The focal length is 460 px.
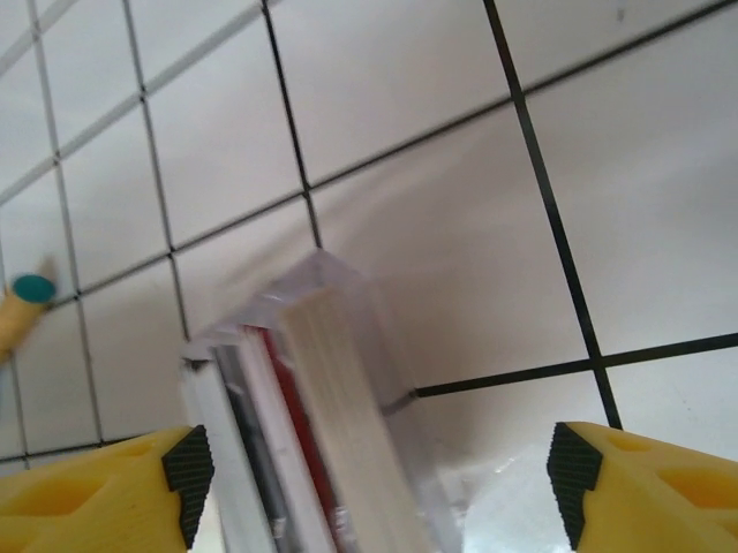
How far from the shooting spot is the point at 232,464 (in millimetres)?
160

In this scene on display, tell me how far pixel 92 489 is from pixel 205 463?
25mm

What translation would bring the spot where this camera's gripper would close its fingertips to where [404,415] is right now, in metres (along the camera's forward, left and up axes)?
(0.095, -0.013, -0.021)

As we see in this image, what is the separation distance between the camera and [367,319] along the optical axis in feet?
0.650

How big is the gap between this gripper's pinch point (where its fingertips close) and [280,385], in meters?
0.051

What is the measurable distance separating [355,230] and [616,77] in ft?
0.368

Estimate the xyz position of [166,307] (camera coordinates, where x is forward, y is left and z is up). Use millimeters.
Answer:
(263, 117, -15)

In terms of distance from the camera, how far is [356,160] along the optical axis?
20.1cm

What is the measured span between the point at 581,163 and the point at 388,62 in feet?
0.300

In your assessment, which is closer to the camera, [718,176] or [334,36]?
[718,176]

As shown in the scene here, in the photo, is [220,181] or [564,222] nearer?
[564,222]

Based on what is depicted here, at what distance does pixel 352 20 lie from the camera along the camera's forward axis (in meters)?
0.202

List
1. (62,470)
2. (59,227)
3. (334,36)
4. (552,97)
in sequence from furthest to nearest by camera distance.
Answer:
1. (59,227)
2. (334,36)
3. (552,97)
4. (62,470)

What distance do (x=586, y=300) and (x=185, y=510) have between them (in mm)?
136

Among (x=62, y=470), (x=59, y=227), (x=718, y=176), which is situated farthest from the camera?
(x=59, y=227)

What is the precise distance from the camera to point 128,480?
0.224 ft

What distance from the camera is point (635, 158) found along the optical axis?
0.150 metres

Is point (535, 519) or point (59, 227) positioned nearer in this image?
point (535, 519)

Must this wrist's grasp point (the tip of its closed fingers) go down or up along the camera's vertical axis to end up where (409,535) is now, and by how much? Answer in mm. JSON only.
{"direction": "down", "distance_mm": 39}

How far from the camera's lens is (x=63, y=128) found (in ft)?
1.035

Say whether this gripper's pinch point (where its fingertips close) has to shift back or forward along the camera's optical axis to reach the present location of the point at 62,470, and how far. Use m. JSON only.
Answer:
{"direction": "back", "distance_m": 0.022}

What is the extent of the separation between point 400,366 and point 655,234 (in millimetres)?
104

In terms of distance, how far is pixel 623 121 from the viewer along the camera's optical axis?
0.496ft

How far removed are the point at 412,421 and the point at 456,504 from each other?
0.036 m

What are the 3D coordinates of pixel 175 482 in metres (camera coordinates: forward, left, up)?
(0.083, 0.035, -0.037)

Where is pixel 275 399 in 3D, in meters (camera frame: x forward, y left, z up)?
(0.138, 0.028, -0.036)

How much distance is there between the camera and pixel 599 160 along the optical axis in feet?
0.508
